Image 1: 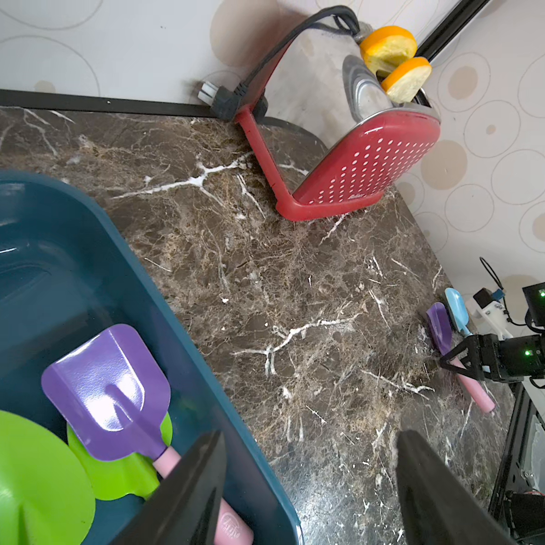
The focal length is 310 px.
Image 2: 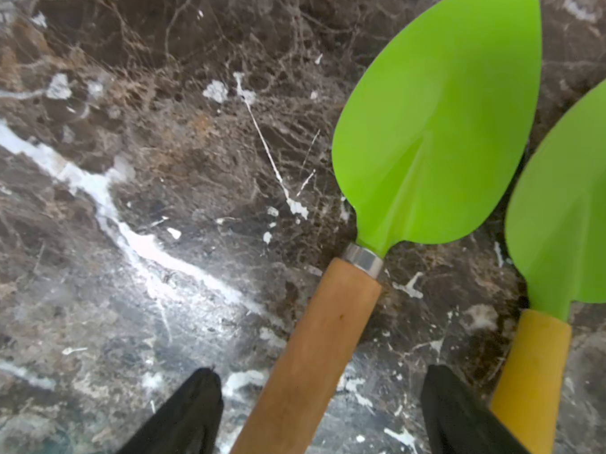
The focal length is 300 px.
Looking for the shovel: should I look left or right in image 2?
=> right
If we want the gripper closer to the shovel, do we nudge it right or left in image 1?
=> left
